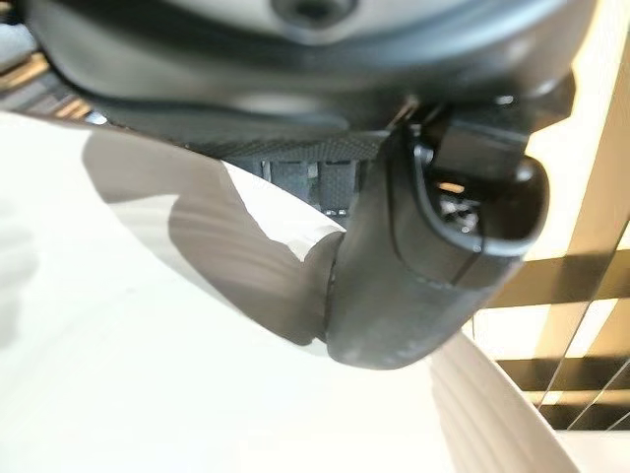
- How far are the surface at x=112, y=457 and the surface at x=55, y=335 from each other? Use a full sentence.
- A string stretched from the surface at x=112, y=457 to the surface at x=55, y=335 would measure 0.034 metres.
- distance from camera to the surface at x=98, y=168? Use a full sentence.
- The range from the camera to the surface at x=98, y=168 is 0.072 metres.
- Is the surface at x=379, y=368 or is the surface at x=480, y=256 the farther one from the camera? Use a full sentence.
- In terms of distance to the camera, between the surface at x=379, y=368 and the surface at x=480, y=256 the larger belongs to the surface at x=379, y=368.
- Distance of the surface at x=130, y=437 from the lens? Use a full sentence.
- The depth of the surface at x=130, y=437 is 0.078 metres.
